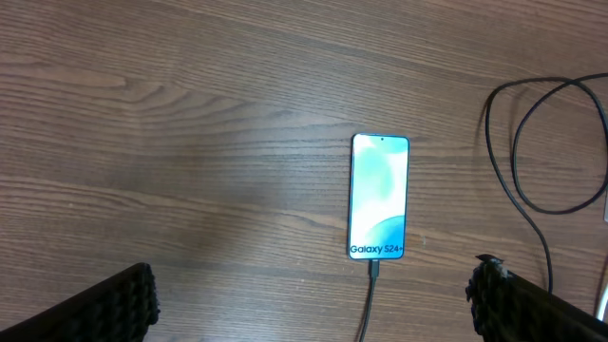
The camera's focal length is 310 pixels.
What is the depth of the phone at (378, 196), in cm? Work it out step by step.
Actual size ~ 15.5 cm
Opposite edges: (376, 258), (381, 135)
Size in the image = sqrt((381 - 376)**2 + (258 - 135)**2) = 123 px
Distance = focal length * actual size / size in the image = 310 * 15.5 / 123 = 39.1 cm
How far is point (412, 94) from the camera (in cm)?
40.2
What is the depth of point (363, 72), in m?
0.388
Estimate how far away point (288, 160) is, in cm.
37.3
